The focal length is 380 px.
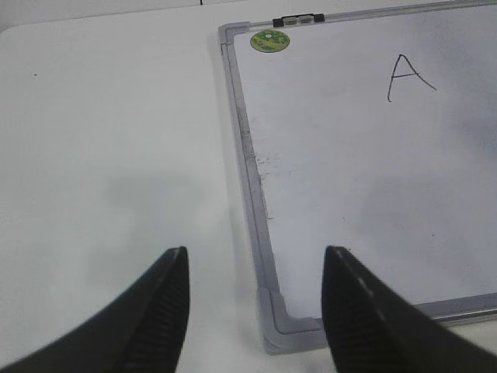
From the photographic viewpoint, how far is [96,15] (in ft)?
1.992

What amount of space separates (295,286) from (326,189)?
0.339ft

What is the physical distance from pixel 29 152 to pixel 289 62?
0.330 m

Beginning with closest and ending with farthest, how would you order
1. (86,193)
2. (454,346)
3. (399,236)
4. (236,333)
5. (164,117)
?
(454,346) < (236,333) < (399,236) < (86,193) < (164,117)

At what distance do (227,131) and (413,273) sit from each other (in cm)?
23.6

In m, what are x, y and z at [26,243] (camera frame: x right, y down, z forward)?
(-0.204, 0.064, 0.355)

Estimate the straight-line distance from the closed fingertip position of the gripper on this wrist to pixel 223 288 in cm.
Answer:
20.9

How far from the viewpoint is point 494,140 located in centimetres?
40.2

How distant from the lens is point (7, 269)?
1.112ft

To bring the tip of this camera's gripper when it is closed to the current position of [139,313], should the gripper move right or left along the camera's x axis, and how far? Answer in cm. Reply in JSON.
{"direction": "left", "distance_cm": 2.5}

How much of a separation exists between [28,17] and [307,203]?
1.765 feet

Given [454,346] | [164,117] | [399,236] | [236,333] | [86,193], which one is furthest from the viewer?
[164,117]

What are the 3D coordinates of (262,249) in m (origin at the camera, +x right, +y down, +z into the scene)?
(0.013, 0.066, 0.337)

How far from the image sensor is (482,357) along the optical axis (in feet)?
0.211

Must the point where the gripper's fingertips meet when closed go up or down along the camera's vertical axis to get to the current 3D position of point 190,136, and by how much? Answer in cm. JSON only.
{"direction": "up", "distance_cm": 7.3}

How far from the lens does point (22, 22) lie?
1.977 ft

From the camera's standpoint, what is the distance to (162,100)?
47.1 centimetres

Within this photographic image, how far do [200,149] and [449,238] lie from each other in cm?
25.6

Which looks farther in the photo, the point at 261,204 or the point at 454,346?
the point at 261,204

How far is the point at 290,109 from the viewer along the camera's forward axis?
1.464ft

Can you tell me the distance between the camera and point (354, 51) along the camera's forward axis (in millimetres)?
510

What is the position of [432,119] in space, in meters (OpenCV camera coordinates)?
(0.203, -0.060, 0.425)

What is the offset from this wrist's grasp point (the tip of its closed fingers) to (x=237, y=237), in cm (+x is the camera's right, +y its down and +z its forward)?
(-1.2, 2.6, 22.7)

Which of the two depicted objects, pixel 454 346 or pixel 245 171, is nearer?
pixel 454 346

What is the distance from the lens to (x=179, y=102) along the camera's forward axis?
0.467 m

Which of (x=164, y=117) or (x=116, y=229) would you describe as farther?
(x=164, y=117)

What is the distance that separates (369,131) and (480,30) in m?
0.262
